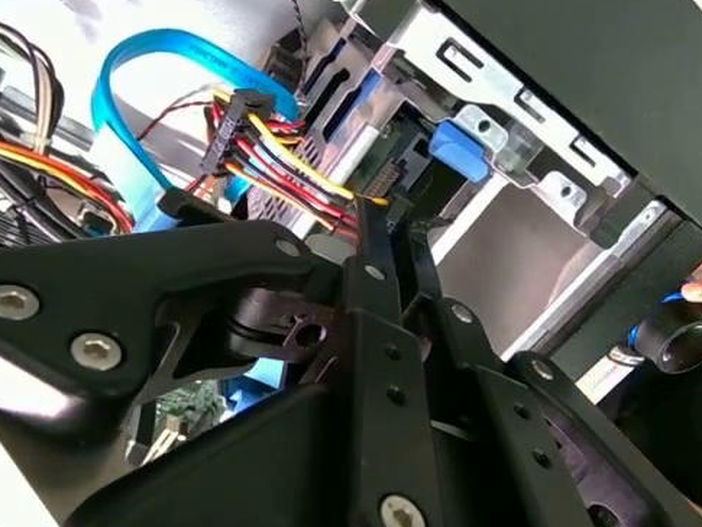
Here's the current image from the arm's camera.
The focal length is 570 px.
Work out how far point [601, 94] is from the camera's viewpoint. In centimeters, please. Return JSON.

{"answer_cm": 14}

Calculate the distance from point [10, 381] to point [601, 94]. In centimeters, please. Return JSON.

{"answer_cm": 14}

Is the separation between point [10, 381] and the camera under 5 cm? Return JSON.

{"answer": false}

